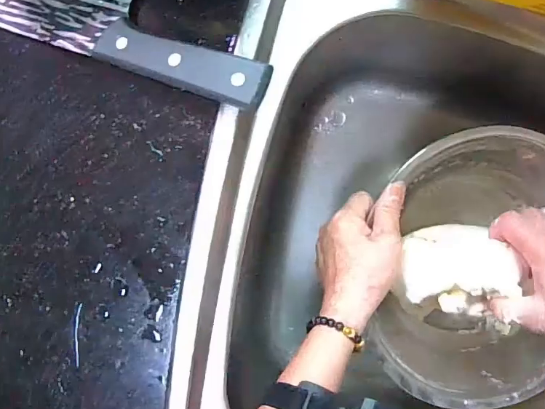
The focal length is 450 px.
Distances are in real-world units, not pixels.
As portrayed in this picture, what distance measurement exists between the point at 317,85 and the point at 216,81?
0.22 m

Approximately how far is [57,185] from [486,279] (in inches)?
12.57

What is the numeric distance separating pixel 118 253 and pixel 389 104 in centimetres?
32.1

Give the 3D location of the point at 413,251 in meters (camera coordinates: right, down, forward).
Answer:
(0.116, 0.039, 0.355)

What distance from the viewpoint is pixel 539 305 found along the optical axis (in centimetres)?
26.9

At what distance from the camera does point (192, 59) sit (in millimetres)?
253

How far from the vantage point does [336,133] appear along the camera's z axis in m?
0.46

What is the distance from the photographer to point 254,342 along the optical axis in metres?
0.47

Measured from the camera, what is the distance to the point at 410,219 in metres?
0.51

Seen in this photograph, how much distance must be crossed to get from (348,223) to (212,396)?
173mm

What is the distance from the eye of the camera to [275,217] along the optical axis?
470 mm

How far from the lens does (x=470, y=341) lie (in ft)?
1.53

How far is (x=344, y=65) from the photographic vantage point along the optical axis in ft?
1.48

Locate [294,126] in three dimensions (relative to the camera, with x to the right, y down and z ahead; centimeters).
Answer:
(2.2, -8.0, 45.6)

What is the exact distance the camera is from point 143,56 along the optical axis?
0.26 m

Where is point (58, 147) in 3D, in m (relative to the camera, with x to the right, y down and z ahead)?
(-0.151, -0.039, 0.284)
